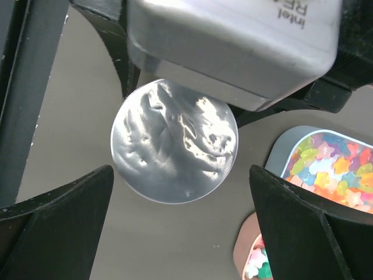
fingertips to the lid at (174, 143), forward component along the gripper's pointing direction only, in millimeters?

10 mm

